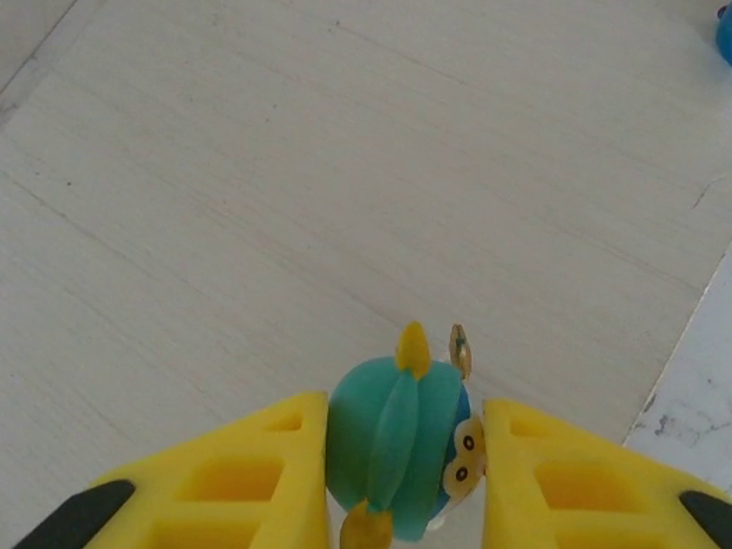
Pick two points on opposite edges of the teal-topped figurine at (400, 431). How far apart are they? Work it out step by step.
Physical span ~ 2.8 cm
Endpoints: (388, 357), (418, 540)
Apparent span = sqrt((418 - 388)**2 + (540 - 357)**2) = 185 px
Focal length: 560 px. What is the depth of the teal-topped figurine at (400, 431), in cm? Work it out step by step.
Depth = focal length * physical span / apparent span = 560 * 2.8 / 185 = 8.5 cm
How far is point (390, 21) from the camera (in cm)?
15.8
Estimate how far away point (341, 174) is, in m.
0.146
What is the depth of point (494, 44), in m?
0.149
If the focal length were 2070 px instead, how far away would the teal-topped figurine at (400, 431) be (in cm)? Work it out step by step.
Depth = focal length * physical span / apparent span = 2070 * 2.8 / 185 = 31.3 cm
